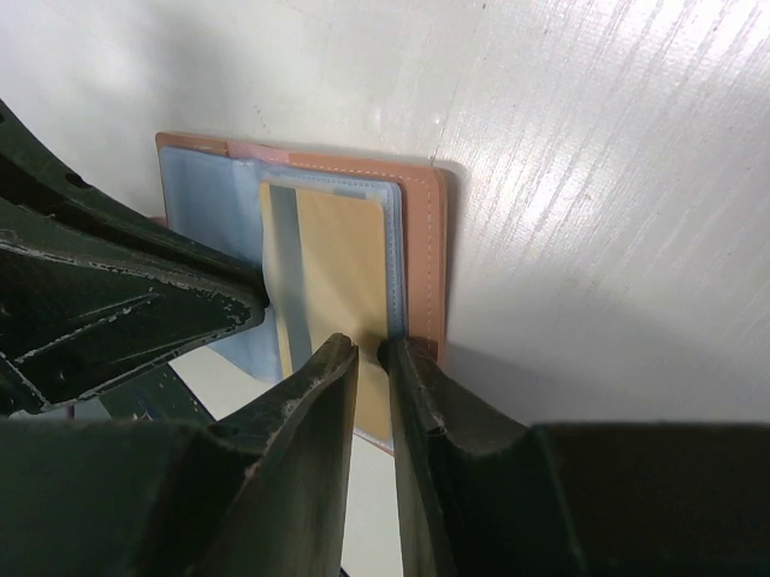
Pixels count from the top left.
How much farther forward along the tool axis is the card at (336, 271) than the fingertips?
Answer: Still 2.1 cm.
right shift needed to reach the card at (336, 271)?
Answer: No
